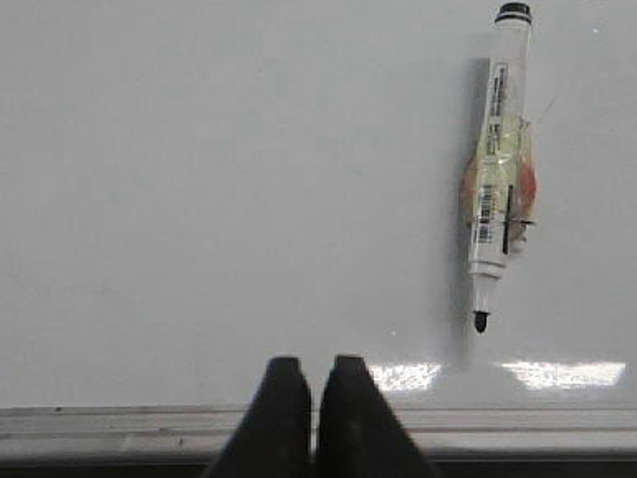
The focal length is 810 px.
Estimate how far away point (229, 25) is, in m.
0.37
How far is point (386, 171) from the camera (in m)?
0.35
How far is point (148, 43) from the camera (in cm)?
36.6
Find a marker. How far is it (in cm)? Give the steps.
Location: (498, 159)
Endpoints: (475, 166), (519, 169)
Size in the image = √((519 - 475)² + (169 - 166)²) = 44 px
Physical size ≈ 1.8 cm
Distance = focal length × physical size / size in the image = 810 × 1.8 / 44 = 33.1 cm
